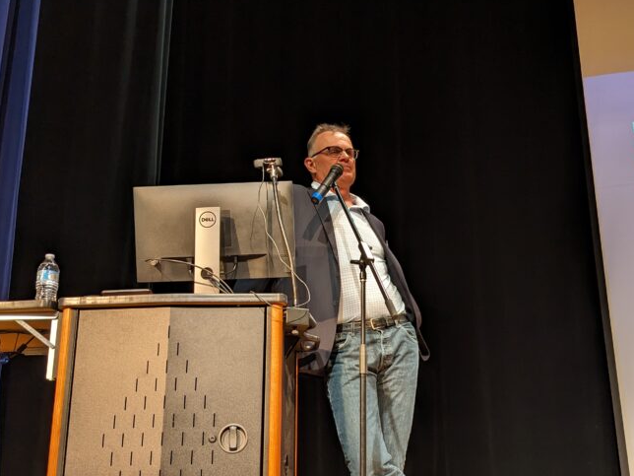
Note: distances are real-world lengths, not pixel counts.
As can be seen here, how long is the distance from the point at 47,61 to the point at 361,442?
7.29 feet

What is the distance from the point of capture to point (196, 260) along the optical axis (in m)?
2.32

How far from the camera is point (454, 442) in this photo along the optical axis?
3.86m

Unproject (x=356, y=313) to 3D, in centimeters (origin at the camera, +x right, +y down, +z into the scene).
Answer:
(12, 24, 248)

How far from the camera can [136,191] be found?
2.45 metres

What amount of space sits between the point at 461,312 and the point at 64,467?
2463 millimetres

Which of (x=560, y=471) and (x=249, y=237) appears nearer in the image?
(x=249, y=237)

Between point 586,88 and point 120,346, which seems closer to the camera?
point 120,346

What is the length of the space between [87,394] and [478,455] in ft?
7.70

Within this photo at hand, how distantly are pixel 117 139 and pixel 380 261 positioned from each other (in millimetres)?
1356

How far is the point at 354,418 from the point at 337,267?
469mm

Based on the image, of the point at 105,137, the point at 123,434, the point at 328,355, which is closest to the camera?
the point at 123,434

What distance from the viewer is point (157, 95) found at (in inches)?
133

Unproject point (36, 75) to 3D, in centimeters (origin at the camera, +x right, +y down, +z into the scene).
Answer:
(-113, -65, 340)

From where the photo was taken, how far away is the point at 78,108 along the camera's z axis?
342 cm

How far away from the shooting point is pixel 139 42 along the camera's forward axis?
11.6 ft

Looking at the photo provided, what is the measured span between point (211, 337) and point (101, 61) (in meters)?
1.85

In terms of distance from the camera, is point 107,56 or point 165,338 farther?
point 107,56

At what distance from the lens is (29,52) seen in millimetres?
2981

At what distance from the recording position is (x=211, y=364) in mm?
2038

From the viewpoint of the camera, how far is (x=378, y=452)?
2277 millimetres

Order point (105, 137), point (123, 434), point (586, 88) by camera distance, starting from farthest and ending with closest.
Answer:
1. point (586, 88)
2. point (105, 137)
3. point (123, 434)

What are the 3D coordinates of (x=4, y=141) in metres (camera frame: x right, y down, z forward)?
(-1.07, -0.33, 2.88)
